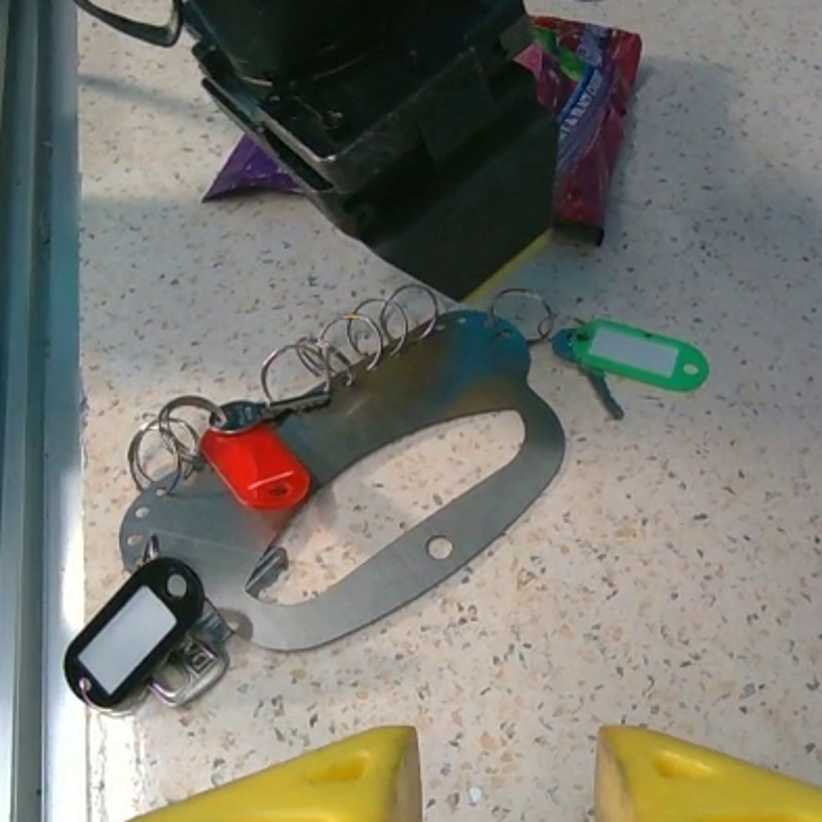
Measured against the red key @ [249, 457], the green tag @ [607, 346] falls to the right in the image.
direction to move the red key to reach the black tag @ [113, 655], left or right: left
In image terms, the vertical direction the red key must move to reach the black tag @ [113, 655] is down.
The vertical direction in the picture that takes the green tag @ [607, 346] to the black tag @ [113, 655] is down.
